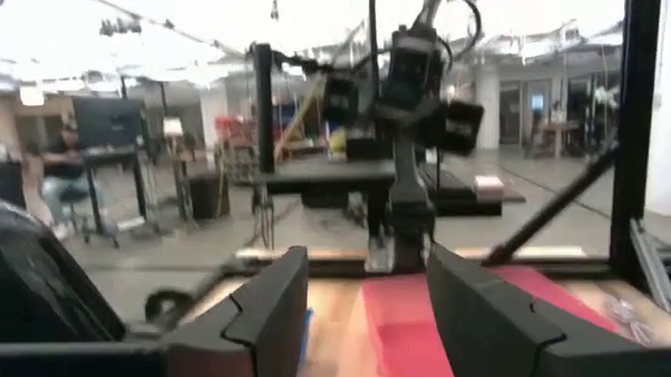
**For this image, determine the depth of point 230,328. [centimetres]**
6 cm

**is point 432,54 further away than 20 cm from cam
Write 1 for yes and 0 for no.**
1

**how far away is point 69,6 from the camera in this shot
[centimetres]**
411 cm

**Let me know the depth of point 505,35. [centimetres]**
405 cm

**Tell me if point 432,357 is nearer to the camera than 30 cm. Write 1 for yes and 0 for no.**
0

